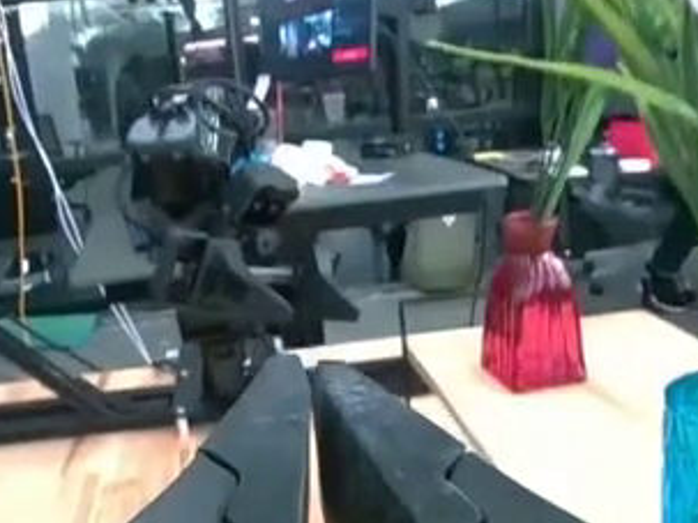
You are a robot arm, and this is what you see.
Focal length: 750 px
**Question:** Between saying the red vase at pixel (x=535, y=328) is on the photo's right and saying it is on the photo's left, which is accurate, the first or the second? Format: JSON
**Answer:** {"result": "the first"}

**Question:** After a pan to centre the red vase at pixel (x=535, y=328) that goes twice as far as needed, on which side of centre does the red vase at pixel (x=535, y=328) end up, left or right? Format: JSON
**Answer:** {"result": "left"}

